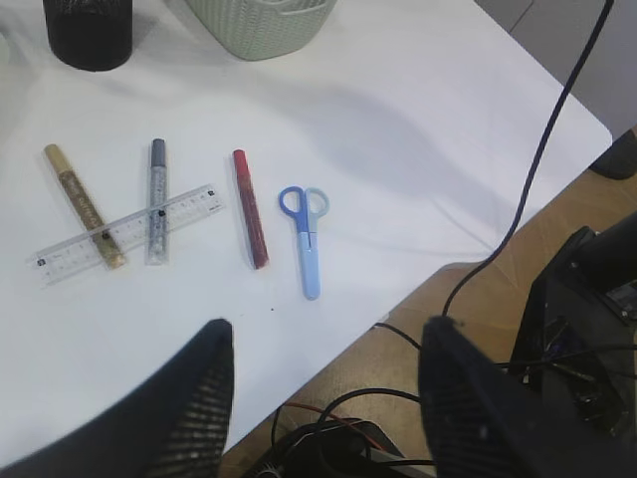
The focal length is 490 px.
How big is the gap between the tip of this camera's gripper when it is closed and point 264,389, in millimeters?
300

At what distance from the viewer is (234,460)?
40.69 inches

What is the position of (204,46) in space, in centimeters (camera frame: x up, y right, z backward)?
(20.8, -13.5, -57.8)

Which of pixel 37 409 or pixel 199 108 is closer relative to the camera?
pixel 37 409

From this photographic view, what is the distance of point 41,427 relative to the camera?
33.7 centimetres

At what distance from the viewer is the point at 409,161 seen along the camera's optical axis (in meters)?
0.588

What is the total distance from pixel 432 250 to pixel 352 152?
143 mm

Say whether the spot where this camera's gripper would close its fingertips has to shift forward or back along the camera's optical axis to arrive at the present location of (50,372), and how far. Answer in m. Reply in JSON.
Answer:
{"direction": "forward", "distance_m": 0.235}

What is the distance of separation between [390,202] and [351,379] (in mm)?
830

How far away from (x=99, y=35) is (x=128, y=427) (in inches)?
19.14

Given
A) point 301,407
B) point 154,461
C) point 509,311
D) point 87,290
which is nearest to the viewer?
point 154,461

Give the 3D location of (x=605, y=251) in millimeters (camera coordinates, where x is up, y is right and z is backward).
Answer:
(-30, 307, -531)

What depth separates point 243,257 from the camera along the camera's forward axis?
1.482 ft

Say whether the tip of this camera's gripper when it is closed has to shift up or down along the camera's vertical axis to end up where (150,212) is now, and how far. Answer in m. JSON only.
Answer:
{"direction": "up", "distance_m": 0.041}

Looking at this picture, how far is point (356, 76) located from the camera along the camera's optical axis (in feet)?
2.092

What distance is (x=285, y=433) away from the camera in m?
1.132

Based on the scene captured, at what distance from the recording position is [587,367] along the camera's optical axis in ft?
1.684

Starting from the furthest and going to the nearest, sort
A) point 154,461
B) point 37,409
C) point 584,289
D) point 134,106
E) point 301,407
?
point 301,407
point 584,289
point 134,106
point 37,409
point 154,461

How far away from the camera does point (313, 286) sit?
0.454 m

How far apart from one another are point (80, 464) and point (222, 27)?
56.4cm

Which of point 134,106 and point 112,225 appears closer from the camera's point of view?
point 112,225

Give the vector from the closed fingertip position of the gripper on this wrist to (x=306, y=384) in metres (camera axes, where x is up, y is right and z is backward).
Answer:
(-0.106, -0.014, -0.298)

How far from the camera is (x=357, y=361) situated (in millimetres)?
1289

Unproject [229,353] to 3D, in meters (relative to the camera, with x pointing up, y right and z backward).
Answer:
(-0.030, -0.021, -0.114)

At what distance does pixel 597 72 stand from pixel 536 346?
1.028m

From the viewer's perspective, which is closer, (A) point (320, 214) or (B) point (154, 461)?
(B) point (154, 461)

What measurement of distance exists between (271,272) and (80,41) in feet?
0.945
